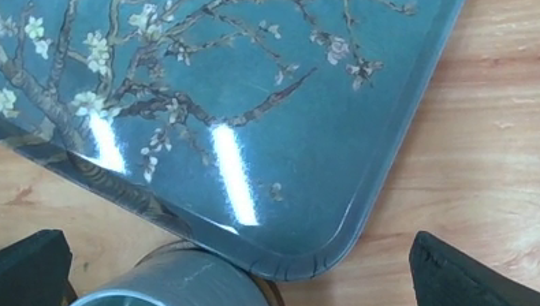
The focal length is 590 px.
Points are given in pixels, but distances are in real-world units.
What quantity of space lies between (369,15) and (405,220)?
11.3 cm

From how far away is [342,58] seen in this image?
1.068 feet

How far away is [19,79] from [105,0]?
81 millimetres

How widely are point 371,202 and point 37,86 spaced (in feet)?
0.745

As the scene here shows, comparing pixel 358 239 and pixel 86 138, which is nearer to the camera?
pixel 358 239

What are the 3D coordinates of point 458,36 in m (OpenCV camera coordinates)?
(0.099, -0.062, 0.313)

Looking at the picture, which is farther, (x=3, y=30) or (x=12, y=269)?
(x=3, y=30)

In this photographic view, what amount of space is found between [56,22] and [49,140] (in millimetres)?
76

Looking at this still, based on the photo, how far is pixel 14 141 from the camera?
37.5 cm

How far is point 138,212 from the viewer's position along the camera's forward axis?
1.130 feet

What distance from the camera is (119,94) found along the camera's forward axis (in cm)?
36.3

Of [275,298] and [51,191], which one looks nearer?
[275,298]

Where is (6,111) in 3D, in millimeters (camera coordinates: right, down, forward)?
(-177, -28, 388)

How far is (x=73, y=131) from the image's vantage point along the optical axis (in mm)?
374

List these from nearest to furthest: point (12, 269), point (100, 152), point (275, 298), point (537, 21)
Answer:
point (12, 269) → point (537, 21) → point (275, 298) → point (100, 152)

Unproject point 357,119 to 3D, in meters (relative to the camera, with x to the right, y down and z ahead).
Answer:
(0.048, -0.018, 0.324)

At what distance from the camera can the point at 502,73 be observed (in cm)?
30.8

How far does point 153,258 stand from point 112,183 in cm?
5.6

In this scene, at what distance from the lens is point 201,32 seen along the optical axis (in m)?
0.347

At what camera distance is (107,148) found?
0.367 m

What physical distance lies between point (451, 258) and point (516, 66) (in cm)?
21.4

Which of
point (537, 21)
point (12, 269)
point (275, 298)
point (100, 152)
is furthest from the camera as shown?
point (100, 152)

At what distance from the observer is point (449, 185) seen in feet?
1.035
